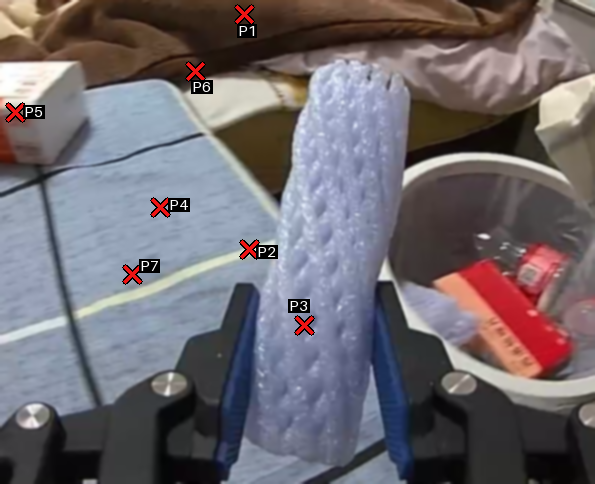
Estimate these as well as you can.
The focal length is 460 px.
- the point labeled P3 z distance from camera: 107 millimetres
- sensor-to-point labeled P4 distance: 338 millimetres
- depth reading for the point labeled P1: 673 millimetres
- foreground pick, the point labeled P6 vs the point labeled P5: the point labeled P5
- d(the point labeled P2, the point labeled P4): 82 millimetres
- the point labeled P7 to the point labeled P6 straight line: 512 millimetres
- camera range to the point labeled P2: 310 millimetres
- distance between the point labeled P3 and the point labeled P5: 352 millimetres
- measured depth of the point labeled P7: 290 millimetres
